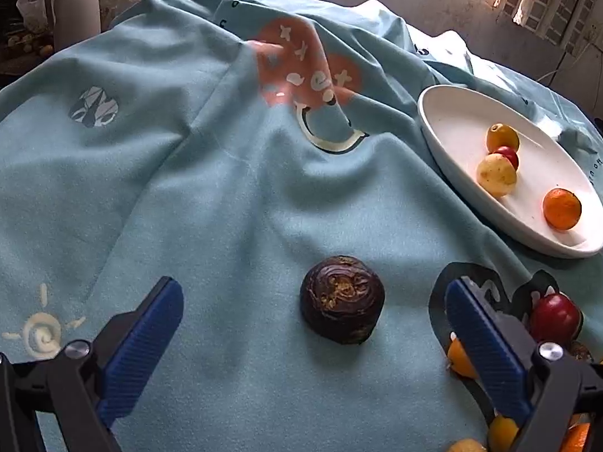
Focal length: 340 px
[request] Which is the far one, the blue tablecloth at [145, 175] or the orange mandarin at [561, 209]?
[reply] orange mandarin
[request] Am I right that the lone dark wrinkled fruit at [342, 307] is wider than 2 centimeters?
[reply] Yes.
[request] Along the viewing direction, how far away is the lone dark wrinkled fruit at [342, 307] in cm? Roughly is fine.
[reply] 16
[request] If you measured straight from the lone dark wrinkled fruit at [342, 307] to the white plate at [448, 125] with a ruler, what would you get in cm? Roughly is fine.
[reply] 27
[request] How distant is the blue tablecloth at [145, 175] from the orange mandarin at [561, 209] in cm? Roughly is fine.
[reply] 35
